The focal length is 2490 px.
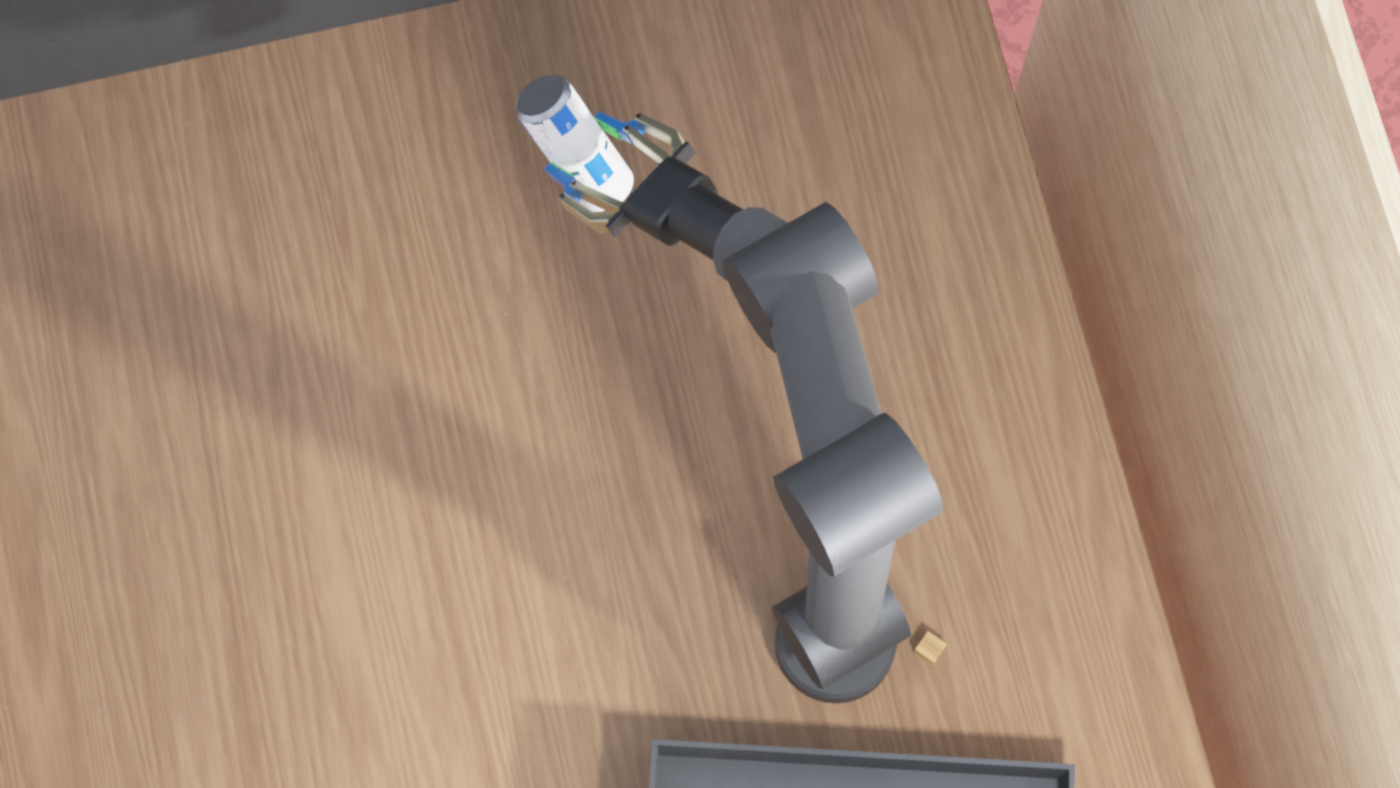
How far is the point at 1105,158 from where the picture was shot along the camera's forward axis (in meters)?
2.80

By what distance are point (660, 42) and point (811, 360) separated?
0.72 metres

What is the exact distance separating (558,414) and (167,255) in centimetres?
41.9

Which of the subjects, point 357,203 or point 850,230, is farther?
point 357,203

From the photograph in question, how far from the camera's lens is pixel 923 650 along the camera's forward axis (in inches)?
91.32

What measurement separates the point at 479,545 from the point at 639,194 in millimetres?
449

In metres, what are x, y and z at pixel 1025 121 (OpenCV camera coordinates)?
(0.414, -0.346, 3.171)

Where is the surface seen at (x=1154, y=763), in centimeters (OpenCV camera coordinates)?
(42.1, 34.2, 231.2)

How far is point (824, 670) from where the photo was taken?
2190 millimetres

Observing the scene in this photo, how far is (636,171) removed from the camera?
8.105 ft

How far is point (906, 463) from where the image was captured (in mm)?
1789

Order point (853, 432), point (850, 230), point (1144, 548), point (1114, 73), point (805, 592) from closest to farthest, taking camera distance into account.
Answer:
point (853, 432) < point (850, 230) < point (805, 592) < point (1144, 548) < point (1114, 73)

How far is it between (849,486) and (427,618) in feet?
2.26

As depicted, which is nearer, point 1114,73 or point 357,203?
point 357,203

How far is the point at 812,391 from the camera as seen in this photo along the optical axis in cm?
186.0

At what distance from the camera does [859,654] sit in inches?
86.53

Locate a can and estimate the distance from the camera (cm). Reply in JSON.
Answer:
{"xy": [572, 137], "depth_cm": 214.3}

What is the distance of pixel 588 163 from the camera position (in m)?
2.17
